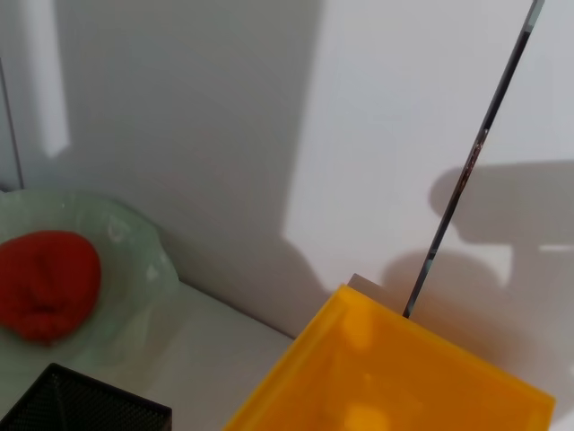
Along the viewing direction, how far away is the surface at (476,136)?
308 mm
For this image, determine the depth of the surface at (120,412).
288 mm
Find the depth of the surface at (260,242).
439 mm
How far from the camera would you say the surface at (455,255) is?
355 mm
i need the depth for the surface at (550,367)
364 mm
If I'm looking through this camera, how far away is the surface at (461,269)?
358 mm
